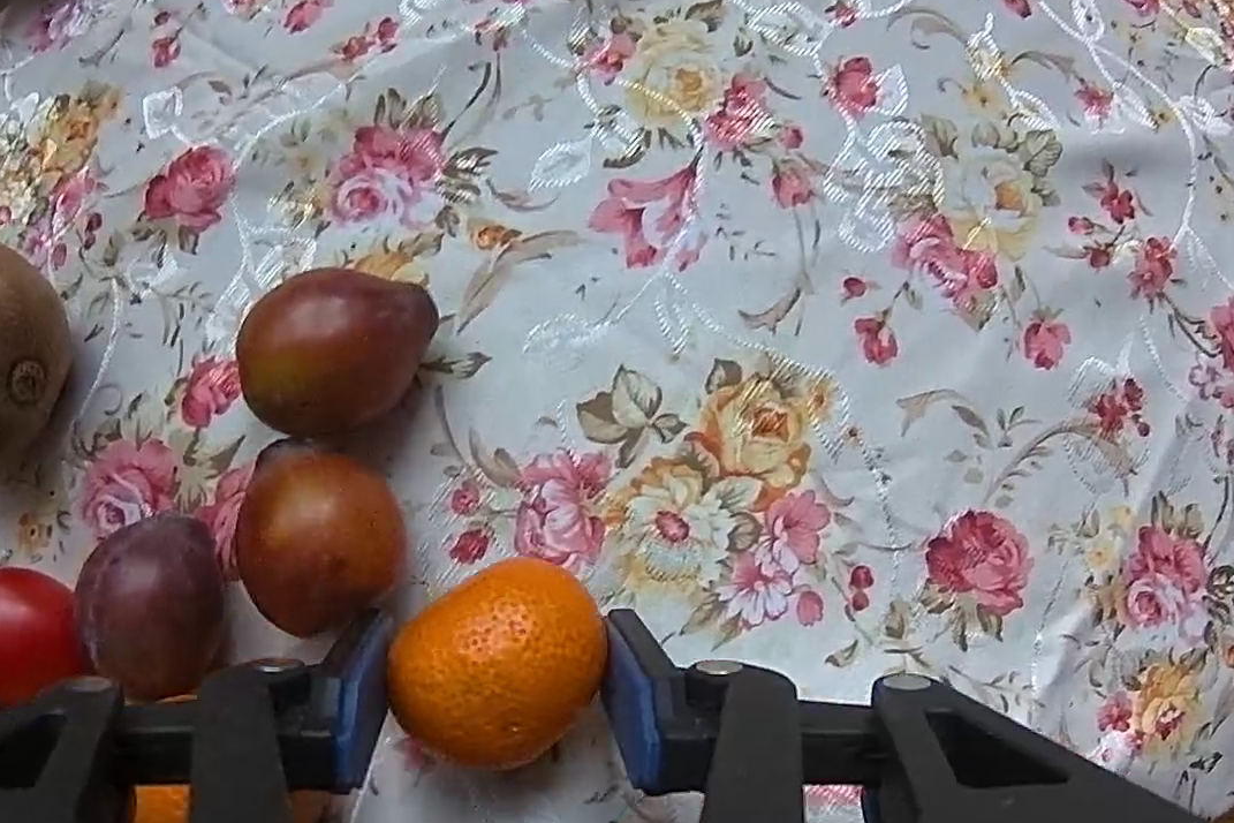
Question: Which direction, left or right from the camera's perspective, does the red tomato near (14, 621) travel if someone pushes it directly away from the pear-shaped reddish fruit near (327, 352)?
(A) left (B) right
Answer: A

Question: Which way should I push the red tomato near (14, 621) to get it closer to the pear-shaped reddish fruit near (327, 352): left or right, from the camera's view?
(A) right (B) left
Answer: A

